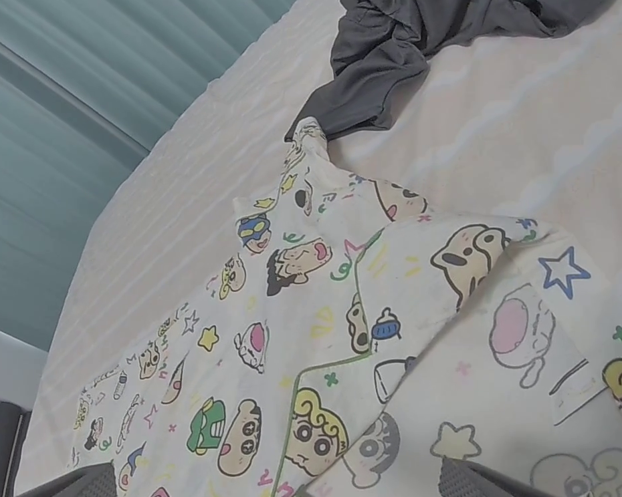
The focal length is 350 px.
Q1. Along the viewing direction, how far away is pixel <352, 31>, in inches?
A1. 14.5 inches

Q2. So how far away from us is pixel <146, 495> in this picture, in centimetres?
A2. 23.2 centimetres

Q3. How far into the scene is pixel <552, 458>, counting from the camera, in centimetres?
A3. 11.3 centimetres

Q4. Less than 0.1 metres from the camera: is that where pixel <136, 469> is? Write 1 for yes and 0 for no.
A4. 0

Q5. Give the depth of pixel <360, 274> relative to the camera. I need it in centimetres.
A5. 20.5 centimetres

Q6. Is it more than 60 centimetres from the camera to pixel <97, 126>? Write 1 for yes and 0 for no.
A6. 1

